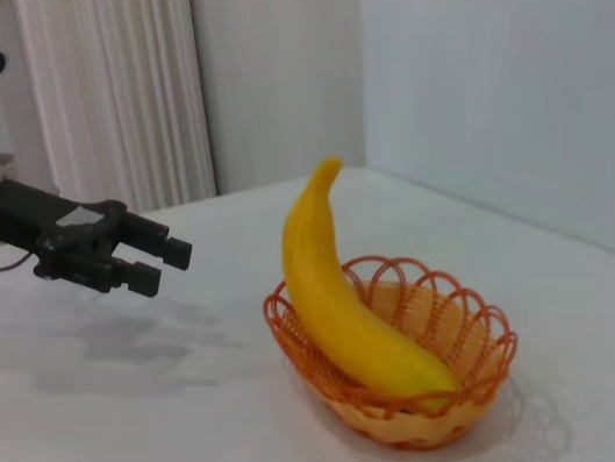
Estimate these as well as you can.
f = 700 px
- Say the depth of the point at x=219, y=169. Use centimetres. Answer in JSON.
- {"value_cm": 210.6}
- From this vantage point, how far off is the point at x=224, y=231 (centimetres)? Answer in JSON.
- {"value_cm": 72.8}
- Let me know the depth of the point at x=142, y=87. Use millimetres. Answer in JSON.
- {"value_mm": 1850}
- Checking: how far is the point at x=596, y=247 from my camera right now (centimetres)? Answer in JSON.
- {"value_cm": 60.2}
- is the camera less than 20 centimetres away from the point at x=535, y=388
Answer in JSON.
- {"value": false}
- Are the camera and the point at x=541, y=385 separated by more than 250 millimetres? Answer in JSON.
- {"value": true}
